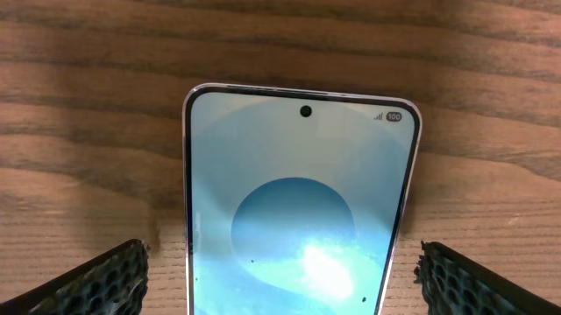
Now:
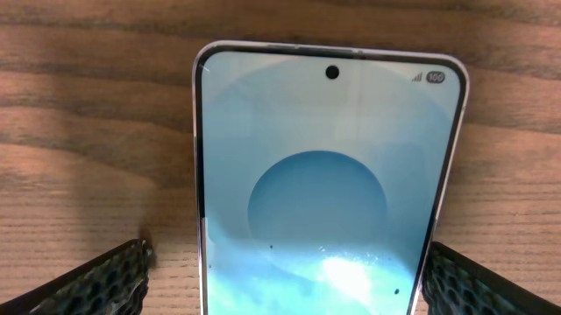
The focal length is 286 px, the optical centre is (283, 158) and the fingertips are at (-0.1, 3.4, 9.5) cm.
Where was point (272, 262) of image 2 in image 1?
[253, 275]
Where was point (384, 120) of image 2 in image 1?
[351, 152]
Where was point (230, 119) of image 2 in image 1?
[216, 150]
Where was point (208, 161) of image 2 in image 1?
[196, 186]
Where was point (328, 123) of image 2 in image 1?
[302, 154]
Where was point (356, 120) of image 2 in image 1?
[326, 152]
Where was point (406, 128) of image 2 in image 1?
[370, 158]
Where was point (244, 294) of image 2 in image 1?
[228, 305]
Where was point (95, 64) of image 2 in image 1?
[92, 97]
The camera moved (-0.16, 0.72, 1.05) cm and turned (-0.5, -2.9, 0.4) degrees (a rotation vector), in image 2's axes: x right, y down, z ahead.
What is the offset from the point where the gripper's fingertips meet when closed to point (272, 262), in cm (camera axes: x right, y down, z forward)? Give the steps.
In image 1: (253, 275)
Lens distortion: small
Without the rotation = (253, 275) rotated by (0.5, 2.9, -0.4) degrees = (268, 272)
Disparity in y = 272 - 262 = 10 px
Pixels from centre = 272 - 158 = 114 px
Depth = (focal length * move down - pixels from centre * move ahead) / disparity = (286 * 0.72 - 114 * 1.05) / 10 = (205.92 - 119.7) / 10 = 86.22 / 10 = 8.6 cm
Right of the camera = (x - centre x) * depth / focal length = (272 - 283) * 8.6 / 286 = -0.3 cm
Down from the camera = (y - centre y) * depth / focal length = (262 - 158) * 8.6 / 286 = 3.1 cm
Offset = (right, down, depth) - fingertips = (-0.3, 3.1, 8.6) - (-0.1, 3.4, 9.5) = (-0.2, -0.3, -0.9) cm
Would the fingertips close on that exact spot? yes
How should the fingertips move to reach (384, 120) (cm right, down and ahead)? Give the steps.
In image 1: (351, 152)
Lens distortion: small
Without the rotation = (351, 152) rotated by (0.5, 2.9, -0.4) degrees = (366, 149)
Disparity in y = 149 - 120 = 29 px
Pixels from centre = 149 - 158 = -9 px
Depth = (focal length * move down - pixels from centre * move ahead) / disparity = (286 * 0.72 - (-9) * 1.05) / 29 = (205.92 - (-9.45)) / 29 = 215.37 / 29 = 7.4 cm
Right of the camera = (x - centre x) * depth / focal length = (384 - 283) * 7.4 / 286 = 2.6 cm
Down from the camera = (y - centre y) * depth / focal length = (120 - 158) * 7.4 / 286 = -1.0 cm
Offset = (right, down, depth) - fingertips = (2.6, -1.0, 7.4) - (-0.1, 3.4, 9.5) = (2.7, -4.4, -2.1) cm
Would the fingertips close on that exact spot? no
